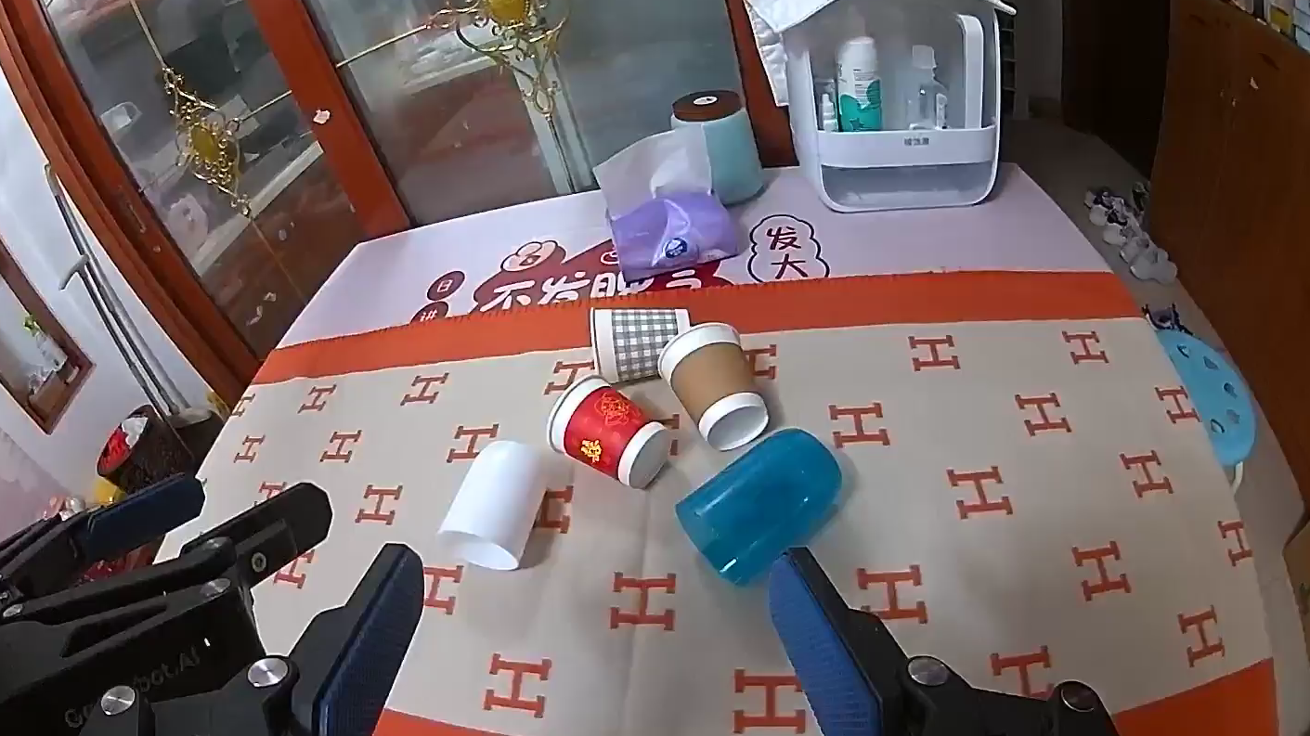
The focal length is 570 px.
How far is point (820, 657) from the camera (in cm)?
9.2
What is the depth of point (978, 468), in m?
0.388
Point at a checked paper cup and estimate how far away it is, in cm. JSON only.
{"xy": [637, 343], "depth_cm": 51.2}
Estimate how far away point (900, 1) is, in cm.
45.1
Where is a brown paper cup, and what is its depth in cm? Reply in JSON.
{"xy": [711, 382], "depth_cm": 45.2}
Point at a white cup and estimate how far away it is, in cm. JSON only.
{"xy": [493, 508], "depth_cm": 43.2}
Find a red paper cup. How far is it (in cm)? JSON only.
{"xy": [606, 432], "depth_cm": 44.8}
